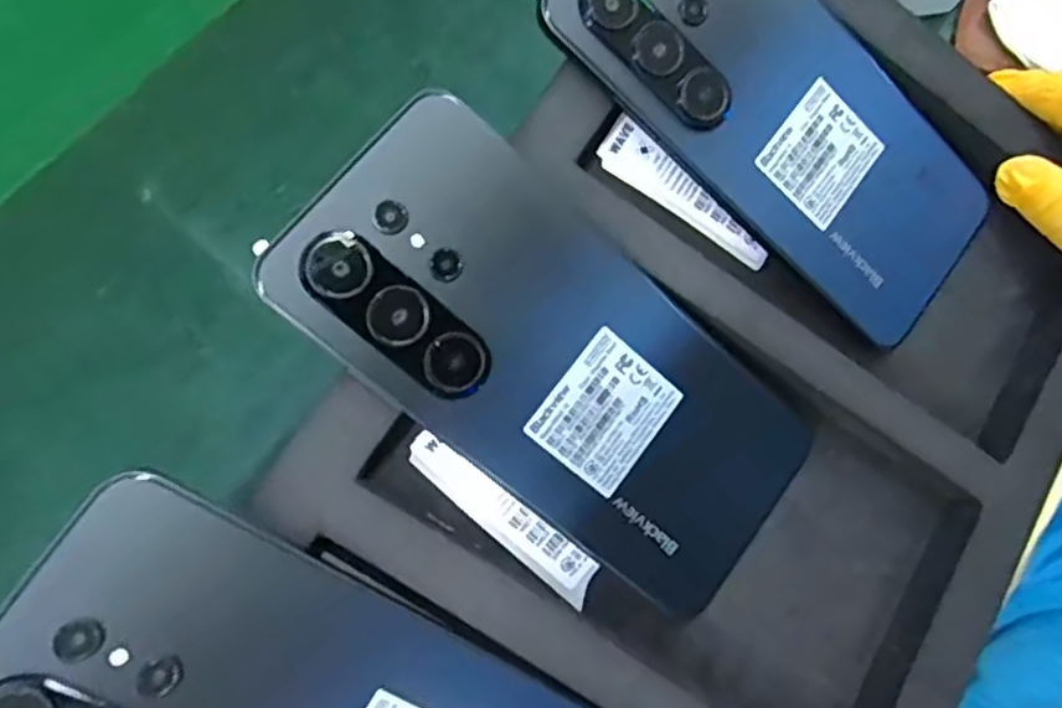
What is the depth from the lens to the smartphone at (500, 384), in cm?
22.7
